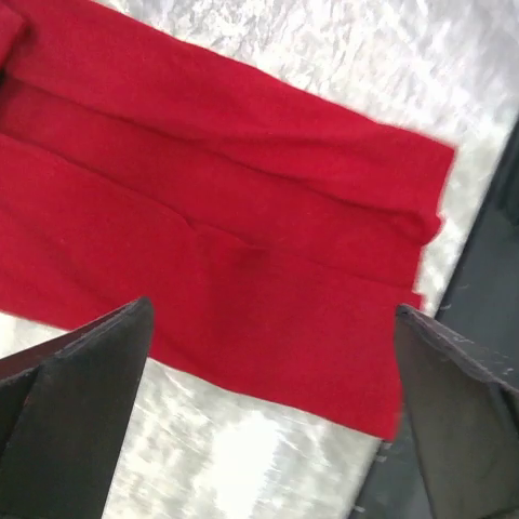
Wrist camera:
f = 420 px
lateral move to align with the red cloth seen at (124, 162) (centimetres): left 13
